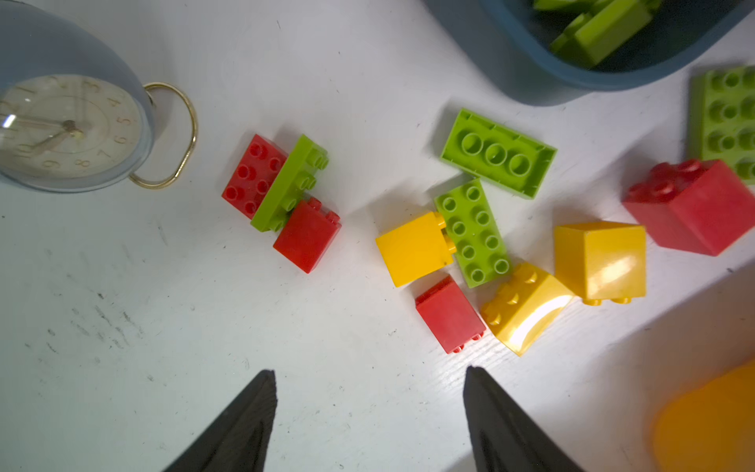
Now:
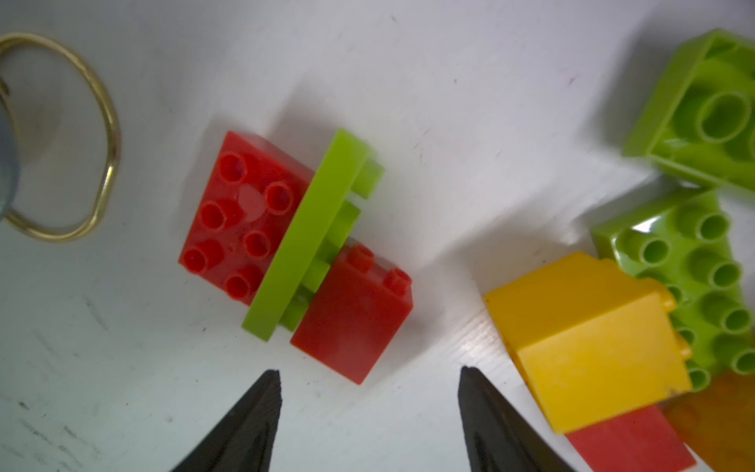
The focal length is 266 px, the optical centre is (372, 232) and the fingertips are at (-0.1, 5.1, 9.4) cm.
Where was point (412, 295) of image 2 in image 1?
[341, 226]
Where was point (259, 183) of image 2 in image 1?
[266, 158]
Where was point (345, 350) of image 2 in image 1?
[301, 252]
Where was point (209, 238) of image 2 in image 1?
[240, 183]
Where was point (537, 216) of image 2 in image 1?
[406, 190]
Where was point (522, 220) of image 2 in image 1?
[399, 192]
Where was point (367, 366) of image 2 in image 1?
[312, 262]
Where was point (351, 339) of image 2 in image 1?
[305, 246]
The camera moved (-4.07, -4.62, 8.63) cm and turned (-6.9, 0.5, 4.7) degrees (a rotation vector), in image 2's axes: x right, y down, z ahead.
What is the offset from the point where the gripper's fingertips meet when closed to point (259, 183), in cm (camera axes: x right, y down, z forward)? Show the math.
Match in image 1: (266, 158)
Lens distortion: small, but non-square pixels can throw off triangulation
Estimated depth ≈ 8.3 cm
Right of the camera = (x - centre x) · depth / focal length = (259 - 372) · 8.3 / 266 = -3.5 cm
Down from the camera = (y - centre y) · depth / focal length = (183 - 232) · 8.3 / 266 = -1.5 cm
From the fingertips = (right, down, depth) - fingertips = (-3.5, -1.5, 8.3) - (-0.1, 5.1, 9.4) = (-3.4, -6.6, -1.1) cm
Between the fingers? no
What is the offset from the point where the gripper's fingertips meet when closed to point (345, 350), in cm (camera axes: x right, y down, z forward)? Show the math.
Match in image 1: (301, 252)
Lens distortion: small
Corrected for the turn = (301, 252) rotated by (6.9, -0.5, -4.7) degrees = (299, 226)
Shift in y = 226 - 350 = -124 px
Pixels from centre = 226 - 232 = -6 px
Depth = (focal length · move down - pixels from centre · move ahead) / shift = (266 · (-4.62) - (-6) · 8.63) / (-124) = (-1228.92 - (-51.78)) / (-124) = -1177.14 / (-124) = 9.5 cm
Right of the camera ≈ -1.0 cm
Down from the camera ≈ 4.0 cm
From the fingertips = (right, down, depth) - fingertips = (-1.0, 4.0, 9.5) - (-0.1, 5.1, 9.4) = (-0.9, -1.1, 0.1) cm
Between the fingers? maybe
